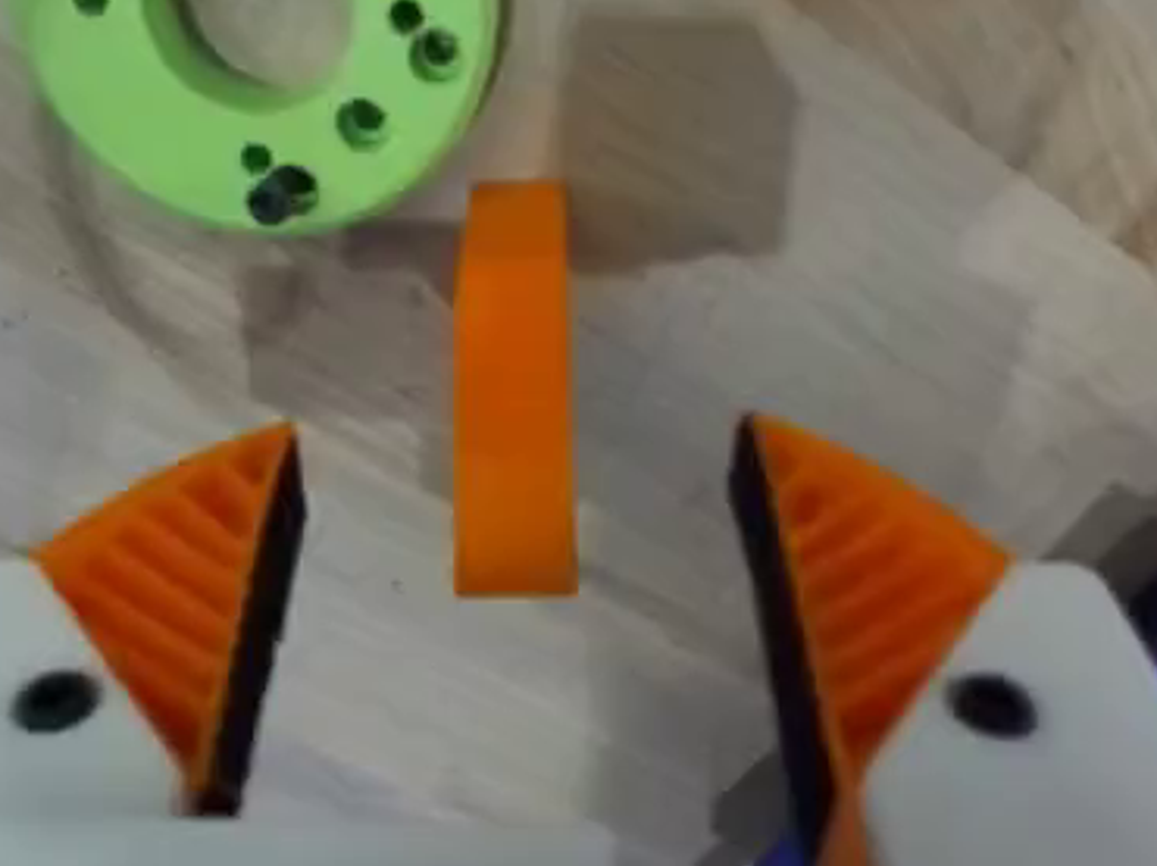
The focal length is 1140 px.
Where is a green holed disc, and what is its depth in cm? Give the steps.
Pixel: (279, 161)
Endpoints: (26, 48), (495, 48)
Size in pixels = 495 - 26 = 469 px
True size ~ 8.6 cm
Distance = focal length * true size / size in pixels = 1140 * 8.6 / 469 = 20.9 cm
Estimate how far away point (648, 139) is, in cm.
23.5
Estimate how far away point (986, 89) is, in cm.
22.8
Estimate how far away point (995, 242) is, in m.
0.244
